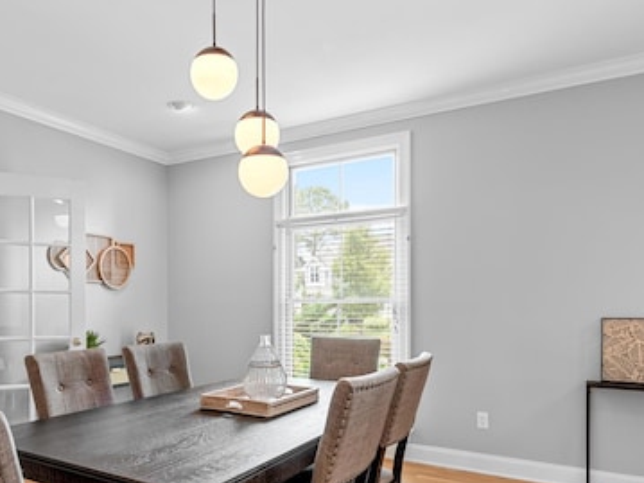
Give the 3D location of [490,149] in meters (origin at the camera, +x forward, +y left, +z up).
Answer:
(4.13, -1.11, 0.60)

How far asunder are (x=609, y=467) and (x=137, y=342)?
11.8 ft

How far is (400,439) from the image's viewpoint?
2.35 m

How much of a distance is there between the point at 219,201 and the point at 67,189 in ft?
4.82

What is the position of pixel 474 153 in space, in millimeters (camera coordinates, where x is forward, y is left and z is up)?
(4171, -1018, 581)

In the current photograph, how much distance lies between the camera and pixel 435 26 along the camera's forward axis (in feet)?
10.4

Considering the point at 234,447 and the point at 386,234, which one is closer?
the point at 234,447

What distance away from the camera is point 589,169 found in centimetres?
387

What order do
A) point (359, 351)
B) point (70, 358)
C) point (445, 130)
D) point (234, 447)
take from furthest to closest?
point (445, 130) > point (359, 351) > point (70, 358) > point (234, 447)

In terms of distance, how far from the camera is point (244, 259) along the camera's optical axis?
484cm

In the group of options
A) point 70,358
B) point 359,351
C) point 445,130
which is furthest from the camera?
point 445,130

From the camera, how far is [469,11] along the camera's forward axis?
305cm

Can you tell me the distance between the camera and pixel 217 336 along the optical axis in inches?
192

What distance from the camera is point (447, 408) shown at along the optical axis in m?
4.07

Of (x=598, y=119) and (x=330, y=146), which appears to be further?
(x=330, y=146)

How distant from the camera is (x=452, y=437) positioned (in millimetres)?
4048

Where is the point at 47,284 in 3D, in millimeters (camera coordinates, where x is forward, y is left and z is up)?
(3748, 1966, -303)

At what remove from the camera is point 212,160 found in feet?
16.7

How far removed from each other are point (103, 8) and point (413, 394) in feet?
7.59

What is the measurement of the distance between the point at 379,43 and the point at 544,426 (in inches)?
103

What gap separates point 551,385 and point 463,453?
760 millimetres

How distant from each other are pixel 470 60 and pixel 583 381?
210cm

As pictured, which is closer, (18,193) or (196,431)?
(196,431)
